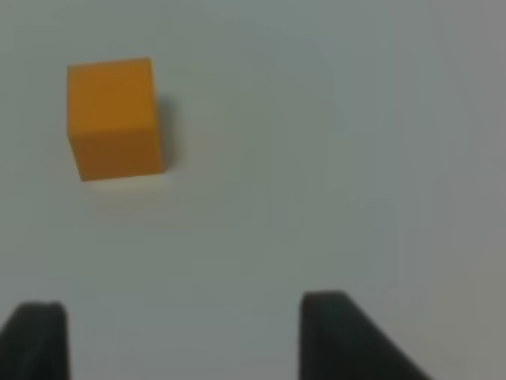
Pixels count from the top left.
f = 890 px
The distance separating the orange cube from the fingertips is 27.2 cm.
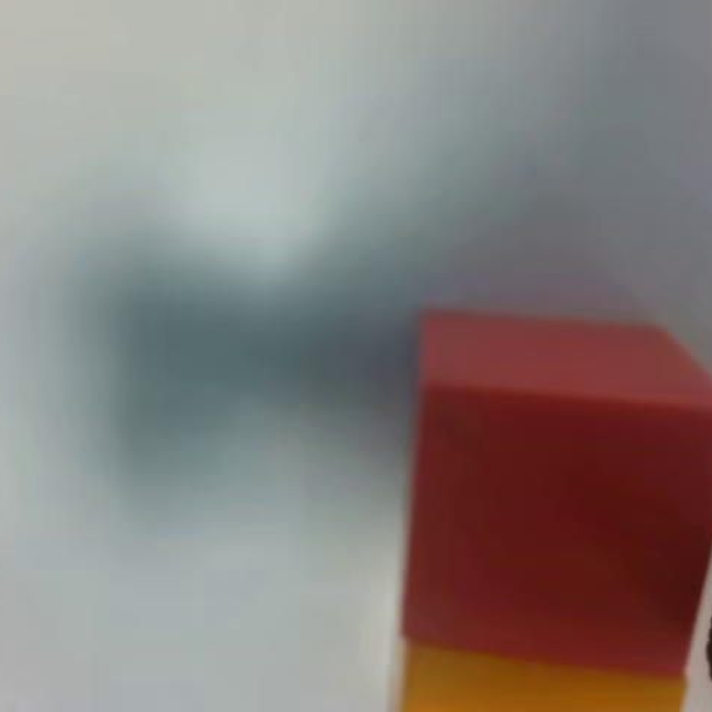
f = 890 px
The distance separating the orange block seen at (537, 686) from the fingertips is 3.5 cm.
